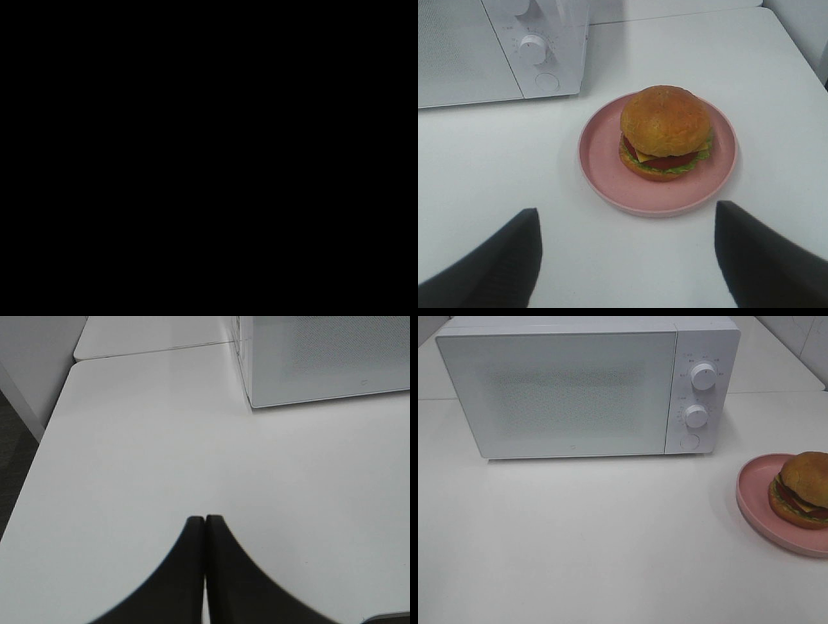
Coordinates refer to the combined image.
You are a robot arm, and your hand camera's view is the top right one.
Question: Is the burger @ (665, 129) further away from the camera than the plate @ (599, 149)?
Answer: no

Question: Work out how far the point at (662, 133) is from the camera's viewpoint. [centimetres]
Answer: 35.7 centimetres

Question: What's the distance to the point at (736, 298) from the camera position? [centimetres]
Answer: 10.5 centimetres

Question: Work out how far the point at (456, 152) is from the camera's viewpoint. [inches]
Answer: 19.7 inches

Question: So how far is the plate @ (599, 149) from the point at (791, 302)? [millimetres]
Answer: 396 millimetres

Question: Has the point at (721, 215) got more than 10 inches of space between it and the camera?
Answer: no

